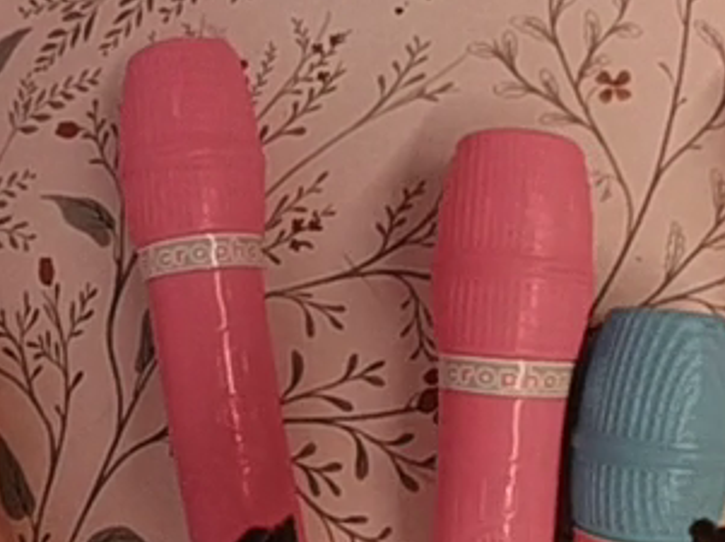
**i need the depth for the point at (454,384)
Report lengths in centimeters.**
21.2 cm

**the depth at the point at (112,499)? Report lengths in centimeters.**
26.0 cm

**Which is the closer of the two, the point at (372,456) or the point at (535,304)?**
the point at (535,304)

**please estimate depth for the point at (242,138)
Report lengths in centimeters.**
23.5 cm

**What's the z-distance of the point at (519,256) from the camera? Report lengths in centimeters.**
20.5 cm

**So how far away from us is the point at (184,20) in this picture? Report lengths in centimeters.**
27.8 cm

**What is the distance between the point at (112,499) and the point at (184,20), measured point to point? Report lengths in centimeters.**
16.5 cm

